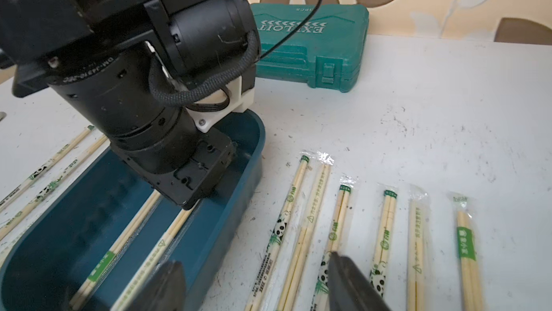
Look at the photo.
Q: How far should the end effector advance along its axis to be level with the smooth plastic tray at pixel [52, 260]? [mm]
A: Something like 114 mm.
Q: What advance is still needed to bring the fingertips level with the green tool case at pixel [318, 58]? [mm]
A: 333 mm ahead.
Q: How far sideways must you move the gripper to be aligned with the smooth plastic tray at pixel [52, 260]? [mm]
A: Looks like 195 mm left.
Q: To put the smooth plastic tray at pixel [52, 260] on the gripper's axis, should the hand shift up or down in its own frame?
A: Go down.
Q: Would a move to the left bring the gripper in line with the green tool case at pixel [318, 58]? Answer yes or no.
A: No
